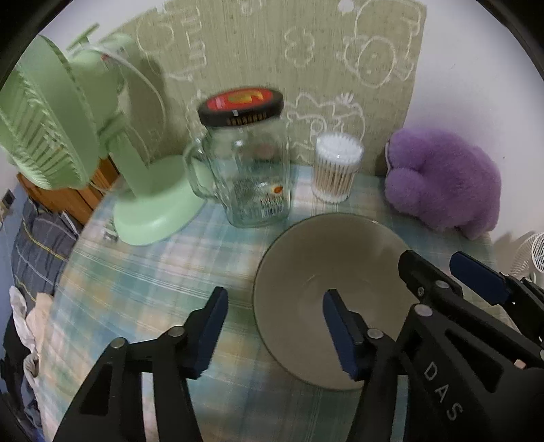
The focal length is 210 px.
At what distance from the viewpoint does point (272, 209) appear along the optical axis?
210mm

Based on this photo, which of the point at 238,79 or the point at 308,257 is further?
the point at 238,79

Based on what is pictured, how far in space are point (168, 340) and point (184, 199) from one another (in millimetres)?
213

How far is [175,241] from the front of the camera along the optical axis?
0.232 meters

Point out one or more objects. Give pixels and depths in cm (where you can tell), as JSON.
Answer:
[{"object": "pale grey-green bowl", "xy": [306, 265], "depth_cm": 15.6}, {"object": "plaid tablecloth", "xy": [153, 272], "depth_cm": 21.0}, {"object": "green desk fan", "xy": [102, 153]}, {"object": "glass jar", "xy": [248, 177]}, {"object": "purple plush", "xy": [442, 180], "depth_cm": 18.3}]

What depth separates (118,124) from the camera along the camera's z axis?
0.521ft

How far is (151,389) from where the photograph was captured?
0.138 metres

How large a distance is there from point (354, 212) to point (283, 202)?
95 millimetres

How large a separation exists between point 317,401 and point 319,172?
9.12 inches

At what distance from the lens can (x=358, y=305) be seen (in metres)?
0.156

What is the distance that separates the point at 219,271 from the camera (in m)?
0.209

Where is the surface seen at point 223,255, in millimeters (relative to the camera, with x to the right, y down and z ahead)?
(-54, 19, 220)

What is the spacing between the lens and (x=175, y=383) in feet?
0.160

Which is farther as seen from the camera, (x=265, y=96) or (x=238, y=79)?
(x=238, y=79)

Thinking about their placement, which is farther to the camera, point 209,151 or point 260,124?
point 209,151

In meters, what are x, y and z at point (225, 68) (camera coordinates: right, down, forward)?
(-0.061, -0.212, 0.194)

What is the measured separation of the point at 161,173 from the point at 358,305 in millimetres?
312

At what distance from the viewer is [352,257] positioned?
15.9 centimetres
